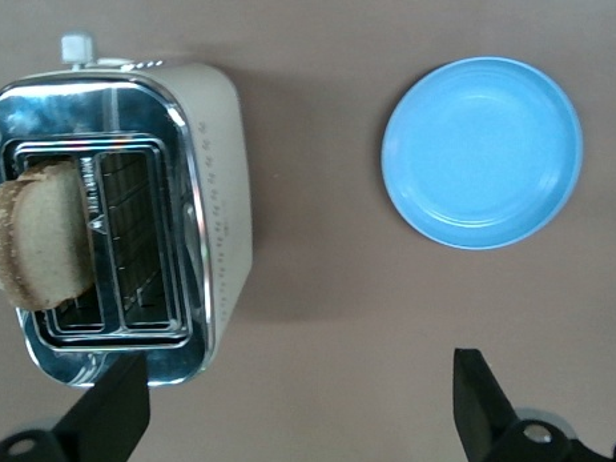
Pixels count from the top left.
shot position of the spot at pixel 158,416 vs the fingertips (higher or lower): lower
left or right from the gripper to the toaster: left
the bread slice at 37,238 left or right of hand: left
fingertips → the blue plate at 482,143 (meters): 0.408
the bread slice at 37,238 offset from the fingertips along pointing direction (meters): 0.181
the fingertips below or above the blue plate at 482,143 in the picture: below
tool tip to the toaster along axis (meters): 0.195
